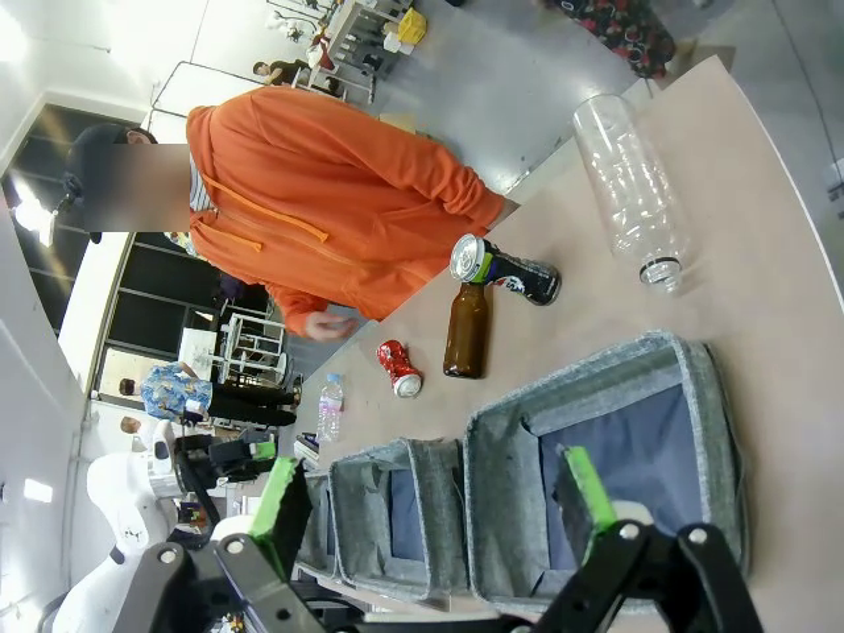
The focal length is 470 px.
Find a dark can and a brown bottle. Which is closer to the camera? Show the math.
Dark can: at (479, 263), depth: about 51.8 cm
Brown bottle: at (470, 310), depth: about 67.4 cm
Comparison: 51.8 < 67.4
Answer: dark can
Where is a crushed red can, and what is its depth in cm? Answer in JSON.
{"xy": [405, 376], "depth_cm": 81.3}
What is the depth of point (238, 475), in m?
0.732
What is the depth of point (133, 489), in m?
0.632
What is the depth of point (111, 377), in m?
5.115
